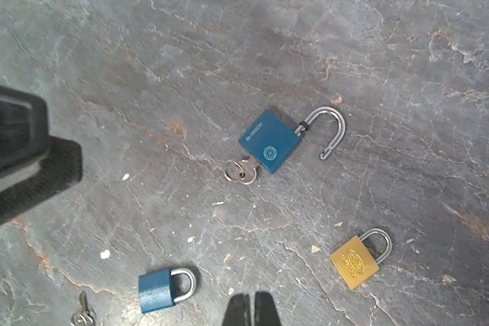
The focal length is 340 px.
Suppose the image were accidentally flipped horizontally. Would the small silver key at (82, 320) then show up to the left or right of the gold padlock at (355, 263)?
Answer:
right
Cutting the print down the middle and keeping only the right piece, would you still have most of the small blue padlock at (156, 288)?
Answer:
no
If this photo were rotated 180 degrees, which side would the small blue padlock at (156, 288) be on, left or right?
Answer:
right
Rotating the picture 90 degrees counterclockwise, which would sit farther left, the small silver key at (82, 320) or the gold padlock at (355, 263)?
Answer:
the gold padlock
